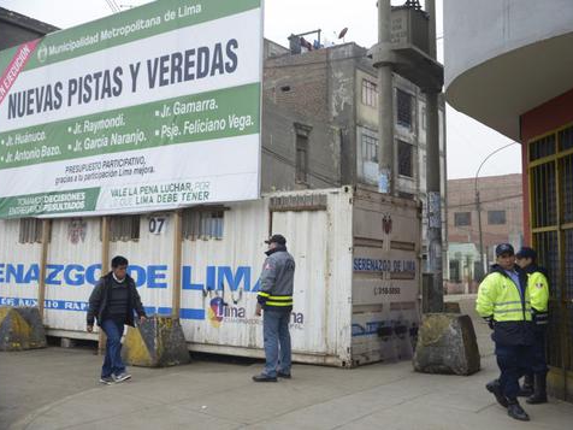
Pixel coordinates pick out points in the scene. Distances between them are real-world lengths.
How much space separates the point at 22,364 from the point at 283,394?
496 cm

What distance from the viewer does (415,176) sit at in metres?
37.1

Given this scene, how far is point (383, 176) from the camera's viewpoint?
36.9 ft

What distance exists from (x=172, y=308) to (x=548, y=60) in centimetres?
667

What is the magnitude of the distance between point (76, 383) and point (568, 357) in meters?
5.83

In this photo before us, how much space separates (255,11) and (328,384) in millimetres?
5437

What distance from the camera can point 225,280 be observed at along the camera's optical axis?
9.66 m

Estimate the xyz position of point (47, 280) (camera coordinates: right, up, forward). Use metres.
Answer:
(-4.49, -1.22, 12.15)

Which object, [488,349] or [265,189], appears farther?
[265,189]

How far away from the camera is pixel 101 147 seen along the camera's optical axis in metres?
11.3

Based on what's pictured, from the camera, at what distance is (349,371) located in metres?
8.27

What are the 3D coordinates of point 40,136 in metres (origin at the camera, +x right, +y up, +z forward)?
(-4.81, 1.53, 12.64)

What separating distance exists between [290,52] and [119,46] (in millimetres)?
26225

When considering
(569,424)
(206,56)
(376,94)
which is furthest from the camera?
(376,94)

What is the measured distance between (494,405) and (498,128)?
4.00 meters

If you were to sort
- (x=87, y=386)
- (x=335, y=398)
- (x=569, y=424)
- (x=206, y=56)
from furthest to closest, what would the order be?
(x=206, y=56) → (x=87, y=386) → (x=335, y=398) → (x=569, y=424)

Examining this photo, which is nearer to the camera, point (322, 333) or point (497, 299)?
point (497, 299)

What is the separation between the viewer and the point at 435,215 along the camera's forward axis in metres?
11.7

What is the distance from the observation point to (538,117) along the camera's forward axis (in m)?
7.22

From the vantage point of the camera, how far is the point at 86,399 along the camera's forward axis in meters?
6.90

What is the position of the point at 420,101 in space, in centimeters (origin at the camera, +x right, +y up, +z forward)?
(809, 683, 3796)

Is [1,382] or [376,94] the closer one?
[1,382]

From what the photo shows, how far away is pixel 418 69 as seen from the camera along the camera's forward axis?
1236 centimetres
